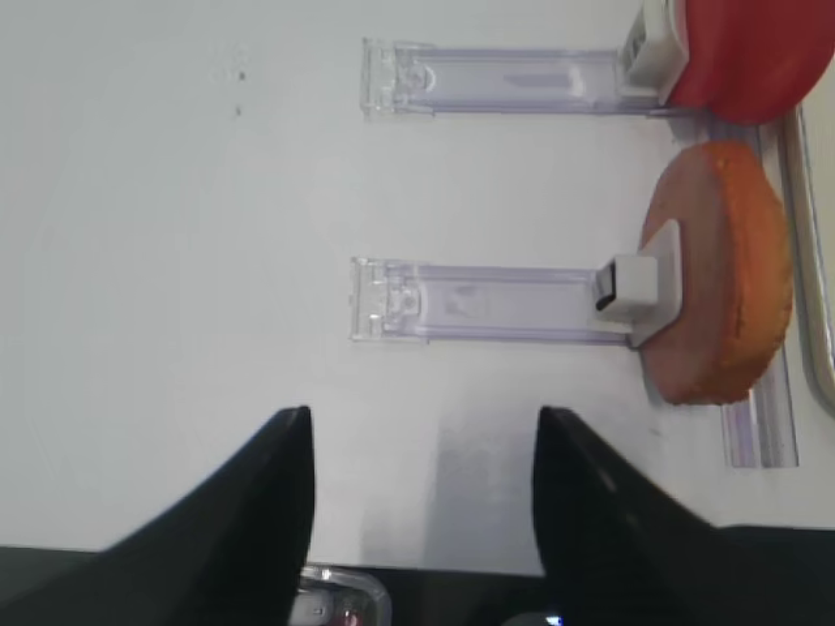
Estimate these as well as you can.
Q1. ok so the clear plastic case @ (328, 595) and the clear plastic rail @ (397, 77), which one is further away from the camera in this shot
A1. clear plastic rail

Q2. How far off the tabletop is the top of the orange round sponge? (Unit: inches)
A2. 4.0

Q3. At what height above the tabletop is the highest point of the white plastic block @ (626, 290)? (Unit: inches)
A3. 1.7

